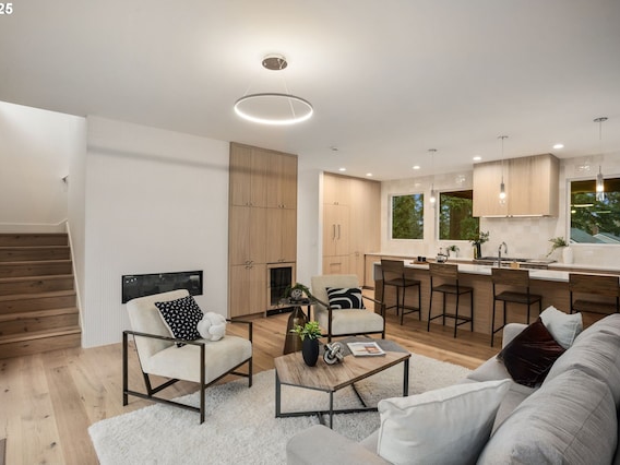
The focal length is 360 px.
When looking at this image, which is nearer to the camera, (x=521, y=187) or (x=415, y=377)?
(x=415, y=377)

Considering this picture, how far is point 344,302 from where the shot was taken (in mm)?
4158

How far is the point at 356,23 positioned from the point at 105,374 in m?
3.58

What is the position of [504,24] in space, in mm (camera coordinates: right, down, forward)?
(1177, -1256, 2147)

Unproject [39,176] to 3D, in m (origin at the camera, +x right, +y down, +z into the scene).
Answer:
(-4.59, -0.95, 6.09)

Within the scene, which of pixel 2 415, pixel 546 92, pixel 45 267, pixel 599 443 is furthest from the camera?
pixel 45 267

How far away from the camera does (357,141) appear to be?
4.96m

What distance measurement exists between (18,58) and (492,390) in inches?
146

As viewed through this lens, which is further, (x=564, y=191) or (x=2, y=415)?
(x=564, y=191)

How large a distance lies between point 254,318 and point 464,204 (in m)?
4.67

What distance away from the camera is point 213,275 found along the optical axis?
16.5ft

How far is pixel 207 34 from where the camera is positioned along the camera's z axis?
7.61 feet

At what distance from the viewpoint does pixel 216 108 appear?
375 cm

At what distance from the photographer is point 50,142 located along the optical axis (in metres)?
6.17

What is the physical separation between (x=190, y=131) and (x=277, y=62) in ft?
7.80

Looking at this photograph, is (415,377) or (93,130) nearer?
(415,377)

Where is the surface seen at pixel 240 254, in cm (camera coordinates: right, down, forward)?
(-103, 33, 529)

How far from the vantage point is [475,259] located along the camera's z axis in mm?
6381

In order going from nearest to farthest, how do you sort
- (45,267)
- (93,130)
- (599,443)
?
1. (599,443)
2. (93,130)
3. (45,267)

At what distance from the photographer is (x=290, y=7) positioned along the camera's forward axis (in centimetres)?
202

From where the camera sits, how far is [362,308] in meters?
4.23

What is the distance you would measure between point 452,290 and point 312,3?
3835 millimetres

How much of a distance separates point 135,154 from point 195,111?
1.06 m
